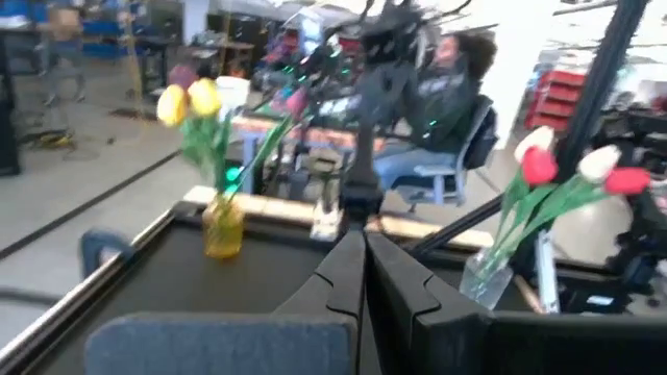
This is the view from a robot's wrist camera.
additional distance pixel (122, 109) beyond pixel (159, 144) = 0.96 m
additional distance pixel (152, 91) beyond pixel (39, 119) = 1.50 m
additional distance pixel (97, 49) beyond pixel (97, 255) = 4.28 m
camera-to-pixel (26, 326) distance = 1.40 m
